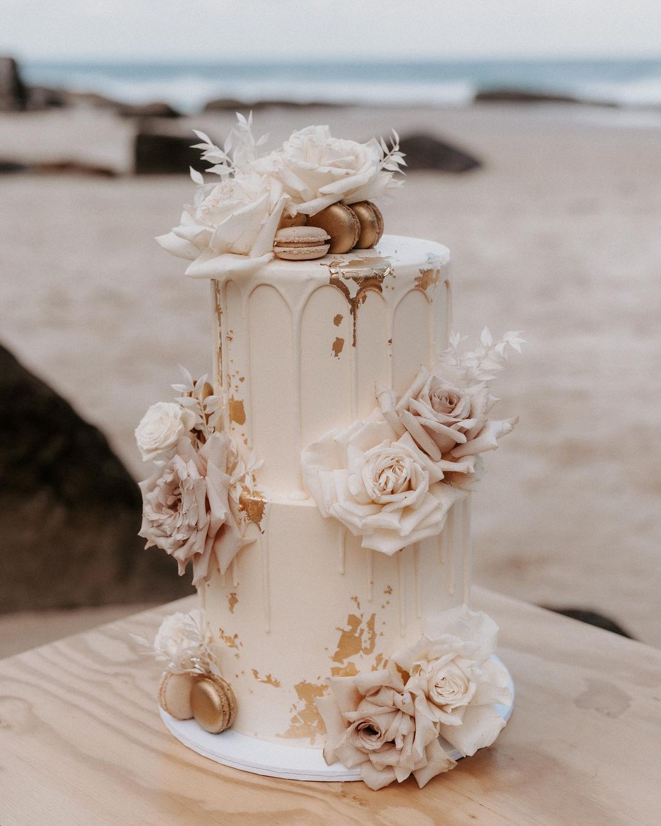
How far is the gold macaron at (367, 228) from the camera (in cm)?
131.8
